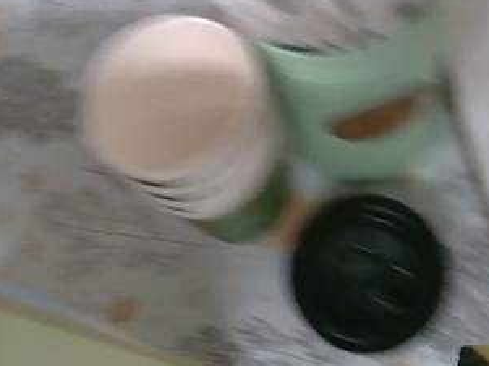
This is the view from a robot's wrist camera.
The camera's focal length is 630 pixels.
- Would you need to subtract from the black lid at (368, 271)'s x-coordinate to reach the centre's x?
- yes
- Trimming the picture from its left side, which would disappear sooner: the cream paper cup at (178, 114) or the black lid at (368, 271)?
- the cream paper cup
